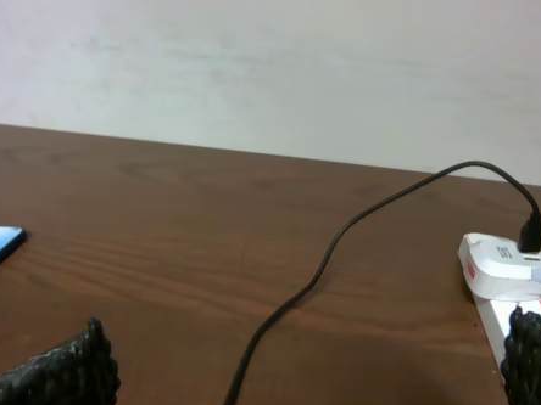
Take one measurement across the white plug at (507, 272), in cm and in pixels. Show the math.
Physical size ≈ 5.1 cm
Edges: (502, 299), (514, 241)
Size in pixels = √((514 − 502)² + (299 − 241)²) = 59 px
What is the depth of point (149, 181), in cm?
52.2
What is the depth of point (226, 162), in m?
0.589
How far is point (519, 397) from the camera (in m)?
0.084
